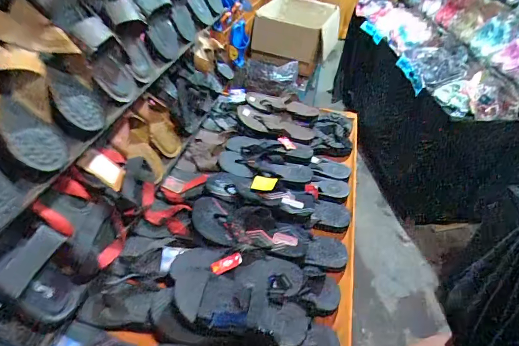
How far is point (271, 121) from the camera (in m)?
1.198
